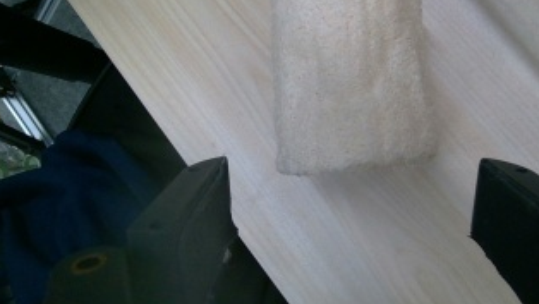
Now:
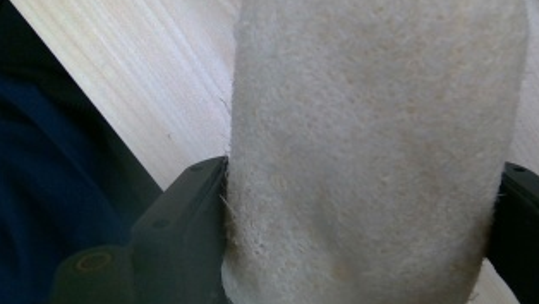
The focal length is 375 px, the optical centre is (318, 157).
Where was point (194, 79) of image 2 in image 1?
[233, 97]
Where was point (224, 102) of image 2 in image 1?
[254, 110]
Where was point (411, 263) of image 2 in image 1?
[373, 156]
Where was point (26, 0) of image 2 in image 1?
[122, 59]
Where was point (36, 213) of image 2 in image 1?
[104, 236]
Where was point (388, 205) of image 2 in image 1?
[351, 109]
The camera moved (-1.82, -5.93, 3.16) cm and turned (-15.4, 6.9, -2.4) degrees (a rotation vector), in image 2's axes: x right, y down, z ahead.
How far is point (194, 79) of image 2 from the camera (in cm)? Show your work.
Match in image 1: (233, 97)
Lens distortion: small
With the camera's turn undone = (233, 97) rotated by (15.4, -6.9, 2.4) degrees = (179, -24)
Parallax in y = -24 - 79 = -103 px
Pixels from centre = -24 - 157 = -181 px
Depth = (focal length * move down - pixels from centre * move ahead) / parallax = (375 * (-5.93) - (-181) * 3.16) / (-103) = (-2223.75 - (-571.96)) / (-103) = -1651.79 / (-103) = 16.0 cm
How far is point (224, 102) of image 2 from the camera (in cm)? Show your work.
Match in image 1: (254, 110)
Lens distortion: small
With the camera's turn undone = (254, 110) rotated by (15.4, -6.9, 2.4) degrees = (204, -6)
Parallax in y = -6 - 102 = -108 px
Pixels from centre = -6 - 157 = -163 px
Depth = (focal length * move down - pixels from centre * move ahead) / parallax = (375 * (-5.93) - (-163) * 3.16) / (-108) = (-2223.75 - (-515.08)) / (-108) = -1708.67 / (-108) = 15.8 cm
